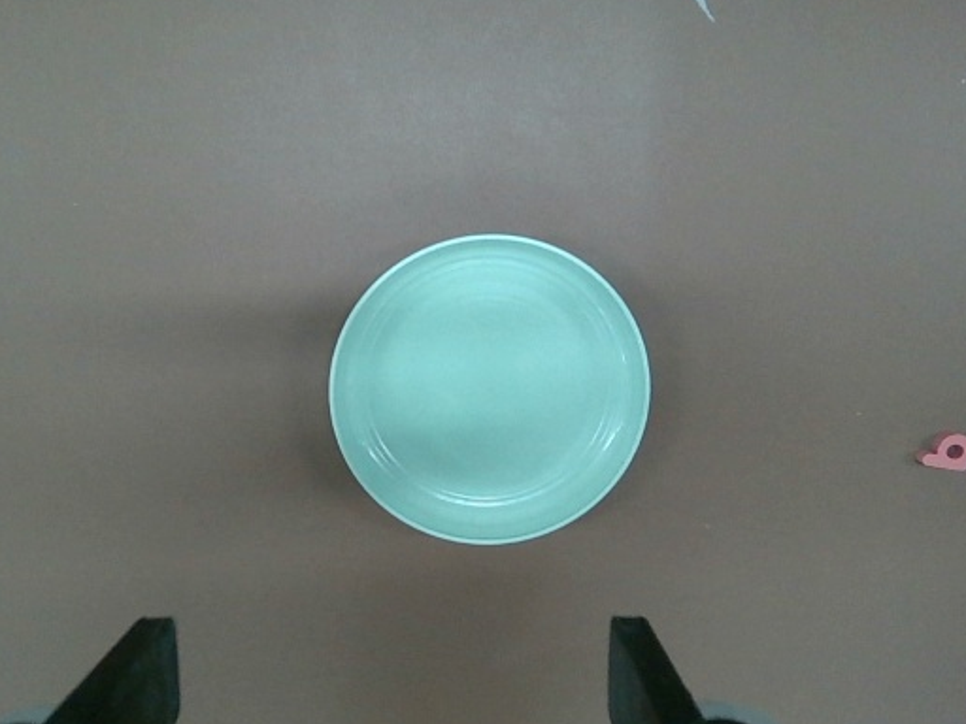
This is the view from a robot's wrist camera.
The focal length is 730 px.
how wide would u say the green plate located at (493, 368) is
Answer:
0.196 m
